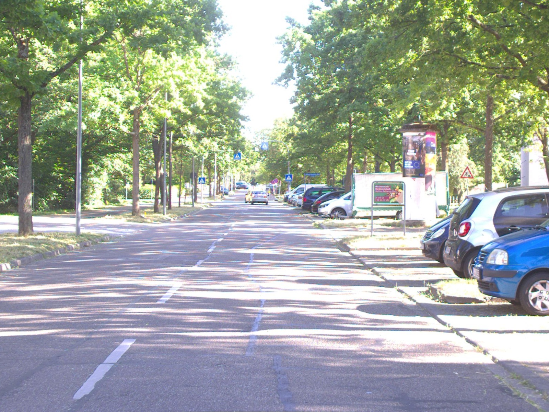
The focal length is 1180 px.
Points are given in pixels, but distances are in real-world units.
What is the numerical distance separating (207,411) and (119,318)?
19.4ft

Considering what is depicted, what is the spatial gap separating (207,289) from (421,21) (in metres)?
18.6

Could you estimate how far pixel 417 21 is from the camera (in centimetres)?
3421

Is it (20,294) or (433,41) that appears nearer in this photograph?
(20,294)

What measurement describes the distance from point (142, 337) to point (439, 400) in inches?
168

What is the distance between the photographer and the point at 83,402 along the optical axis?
839cm

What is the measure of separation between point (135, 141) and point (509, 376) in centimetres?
6449

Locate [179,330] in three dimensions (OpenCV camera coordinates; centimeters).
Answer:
(-104, 134, 1280)

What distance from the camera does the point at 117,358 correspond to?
1056 cm

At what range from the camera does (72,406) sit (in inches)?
325

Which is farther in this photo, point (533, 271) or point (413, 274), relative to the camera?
point (413, 274)

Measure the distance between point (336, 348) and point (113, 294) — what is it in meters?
6.20

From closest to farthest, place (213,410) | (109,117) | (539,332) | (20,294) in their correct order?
(213,410), (539,332), (20,294), (109,117)

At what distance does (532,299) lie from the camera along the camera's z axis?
1408 cm

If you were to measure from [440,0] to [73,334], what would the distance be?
19.0 m

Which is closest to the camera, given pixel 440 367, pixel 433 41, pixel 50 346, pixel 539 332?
pixel 440 367

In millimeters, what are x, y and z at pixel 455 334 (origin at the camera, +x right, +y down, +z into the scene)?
(1926, 1361, 12590)

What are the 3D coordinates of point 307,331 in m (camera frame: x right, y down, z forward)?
(0.36, 1.34, 12.71)

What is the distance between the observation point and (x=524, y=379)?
9.54 meters

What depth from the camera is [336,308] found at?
15.1m

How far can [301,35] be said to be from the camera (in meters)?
63.1

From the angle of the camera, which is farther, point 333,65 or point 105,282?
point 333,65

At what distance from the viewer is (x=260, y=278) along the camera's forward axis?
20.1 metres
